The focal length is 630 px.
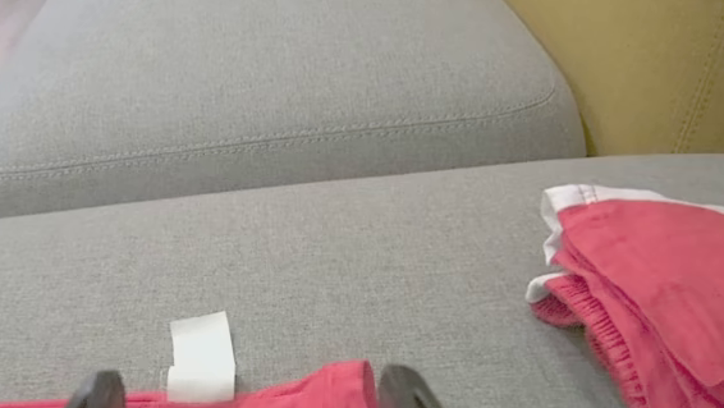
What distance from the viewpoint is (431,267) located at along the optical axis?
1.007ft

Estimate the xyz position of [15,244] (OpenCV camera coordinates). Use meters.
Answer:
(-0.197, 0.020, 0.337)

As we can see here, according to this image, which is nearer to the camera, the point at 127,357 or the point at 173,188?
the point at 127,357

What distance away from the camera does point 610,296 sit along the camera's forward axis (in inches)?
9.09

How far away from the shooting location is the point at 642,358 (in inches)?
8.15

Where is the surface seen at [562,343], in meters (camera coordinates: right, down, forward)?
(0.080, 0.056, 0.265)

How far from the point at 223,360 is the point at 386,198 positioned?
0.158 m

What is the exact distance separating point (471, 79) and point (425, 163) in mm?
80

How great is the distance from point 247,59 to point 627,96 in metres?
0.306

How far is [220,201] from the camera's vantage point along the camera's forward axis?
381 millimetres

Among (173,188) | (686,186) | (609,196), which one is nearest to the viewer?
(609,196)

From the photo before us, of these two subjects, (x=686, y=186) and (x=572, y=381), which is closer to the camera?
(x=572, y=381)

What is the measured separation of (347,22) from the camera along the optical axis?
630mm

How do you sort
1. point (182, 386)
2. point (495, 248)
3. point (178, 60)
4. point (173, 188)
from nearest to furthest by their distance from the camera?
1. point (182, 386)
2. point (495, 248)
3. point (173, 188)
4. point (178, 60)

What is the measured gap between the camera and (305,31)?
61.1cm

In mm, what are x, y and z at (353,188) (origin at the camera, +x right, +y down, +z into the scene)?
(-6, -9, 391)

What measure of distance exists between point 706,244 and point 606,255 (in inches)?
1.48

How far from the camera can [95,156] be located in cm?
49.9

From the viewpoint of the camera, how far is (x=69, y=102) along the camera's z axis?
1.757 feet

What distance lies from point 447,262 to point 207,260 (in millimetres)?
117

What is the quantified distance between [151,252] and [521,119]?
1.106ft

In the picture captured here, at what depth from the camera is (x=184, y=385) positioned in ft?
0.747

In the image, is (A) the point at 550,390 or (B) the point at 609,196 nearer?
(A) the point at 550,390
